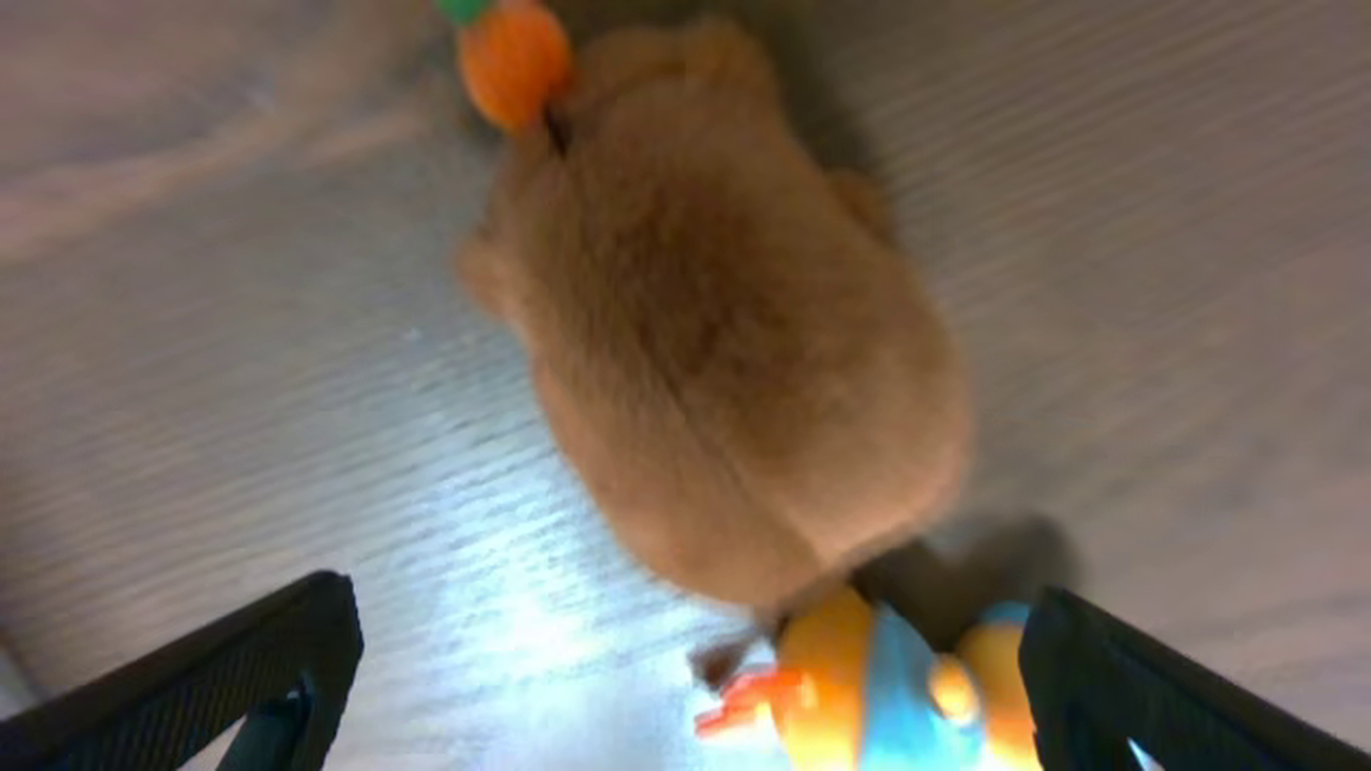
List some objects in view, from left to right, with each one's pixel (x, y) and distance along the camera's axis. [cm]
1. orange toy carrot: [513, 54]; 12.4 cm
2. brown plush toy: [727, 335]; 10.8 cm
3. yellow and blue toy: [853, 686]; 17.6 cm

